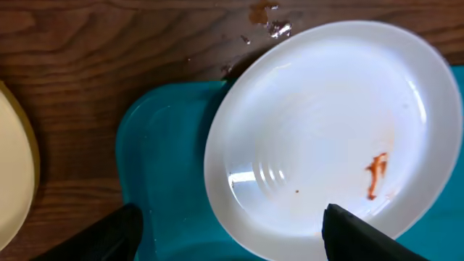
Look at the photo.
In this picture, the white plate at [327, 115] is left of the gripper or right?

right

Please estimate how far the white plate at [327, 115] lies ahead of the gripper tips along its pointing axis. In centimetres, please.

~10.2 centimetres

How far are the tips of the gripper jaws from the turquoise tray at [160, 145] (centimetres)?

~10.7 centimetres

